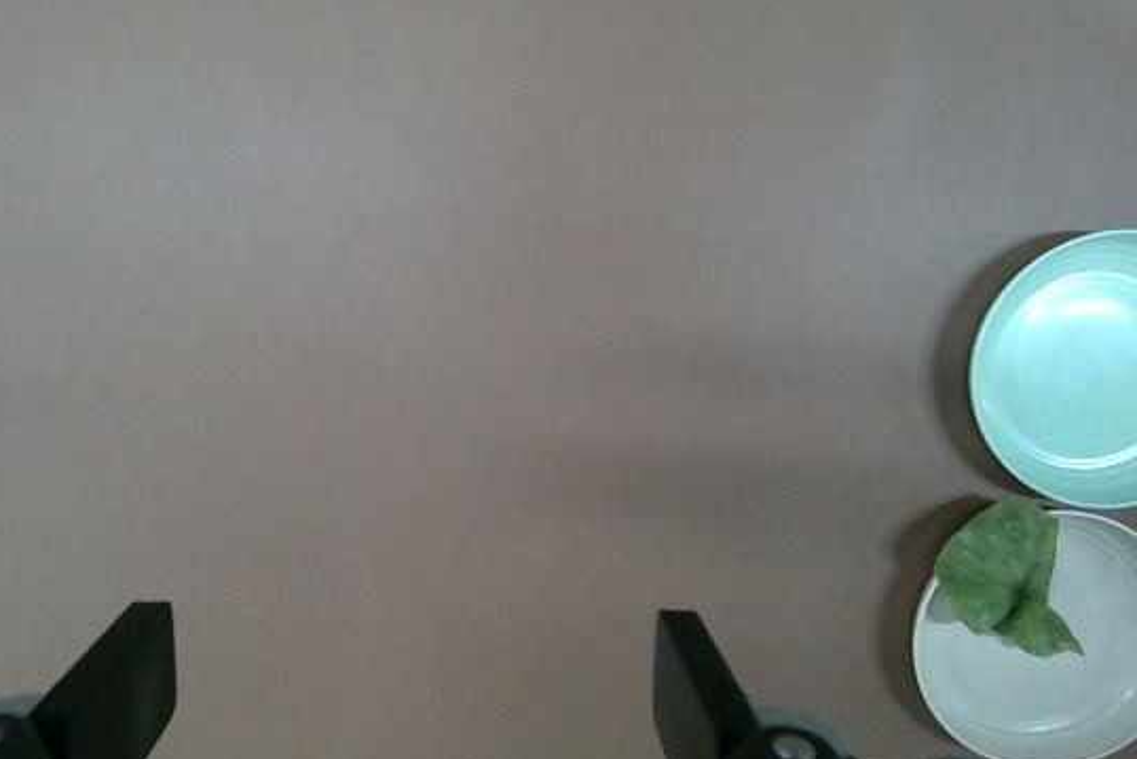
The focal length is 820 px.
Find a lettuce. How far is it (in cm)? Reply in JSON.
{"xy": [994, 569], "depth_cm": 57.0}
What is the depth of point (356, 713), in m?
0.64
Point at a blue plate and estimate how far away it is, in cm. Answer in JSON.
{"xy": [1055, 352], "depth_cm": 58.7}
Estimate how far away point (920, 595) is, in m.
0.62
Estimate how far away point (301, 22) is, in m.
0.58
